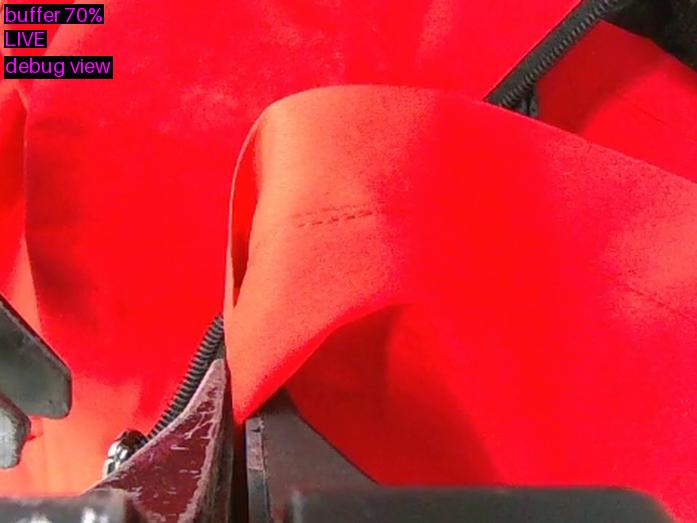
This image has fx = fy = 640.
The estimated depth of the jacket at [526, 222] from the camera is fifteen centimetres.
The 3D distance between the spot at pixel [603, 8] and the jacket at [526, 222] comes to eight centimetres.
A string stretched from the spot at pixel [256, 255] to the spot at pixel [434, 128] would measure five centimetres.
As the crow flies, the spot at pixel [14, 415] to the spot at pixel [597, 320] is thirteen centimetres.
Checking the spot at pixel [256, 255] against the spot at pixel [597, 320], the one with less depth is the spot at pixel [256, 255].
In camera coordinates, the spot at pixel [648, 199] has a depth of sixteen centimetres.
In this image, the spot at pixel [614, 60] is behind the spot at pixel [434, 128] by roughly eight centimetres.
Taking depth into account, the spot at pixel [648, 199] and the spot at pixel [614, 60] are nine centimetres apart.
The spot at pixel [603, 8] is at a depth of nineteen centimetres.
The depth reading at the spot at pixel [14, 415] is twelve centimetres.
